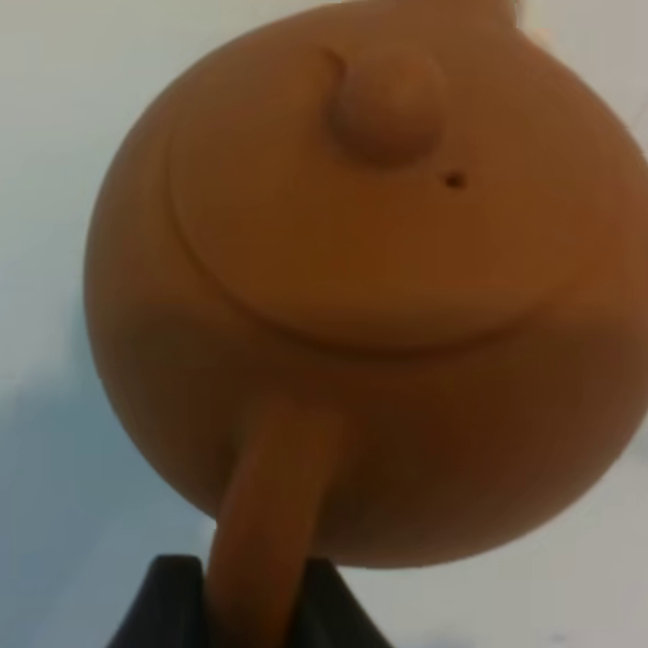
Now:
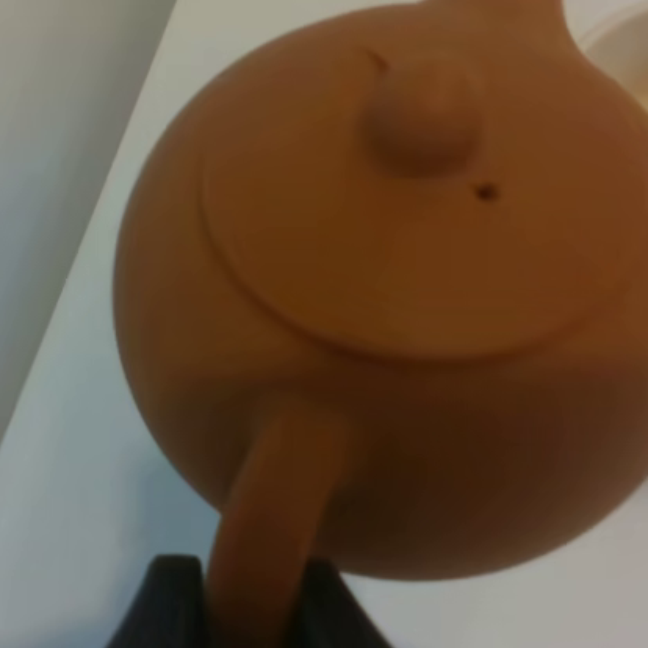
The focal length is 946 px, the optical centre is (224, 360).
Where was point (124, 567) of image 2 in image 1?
out of view
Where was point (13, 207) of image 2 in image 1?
out of view
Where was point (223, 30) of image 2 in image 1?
out of view
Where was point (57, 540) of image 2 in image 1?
out of view
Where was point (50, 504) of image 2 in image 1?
out of view
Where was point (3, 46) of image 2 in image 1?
out of view
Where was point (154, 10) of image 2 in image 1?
out of view
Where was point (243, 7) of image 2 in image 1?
out of view
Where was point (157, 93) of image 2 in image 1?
out of view
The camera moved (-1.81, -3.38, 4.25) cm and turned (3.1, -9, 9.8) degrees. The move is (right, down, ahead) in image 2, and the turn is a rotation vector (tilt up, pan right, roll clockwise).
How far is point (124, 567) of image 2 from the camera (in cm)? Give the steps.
In image 1: out of view, so can't triangulate
Depth ≈ 28.0 cm
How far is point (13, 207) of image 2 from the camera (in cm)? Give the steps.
In image 1: out of view, so can't triangulate
Depth ≈ 35.6 cm
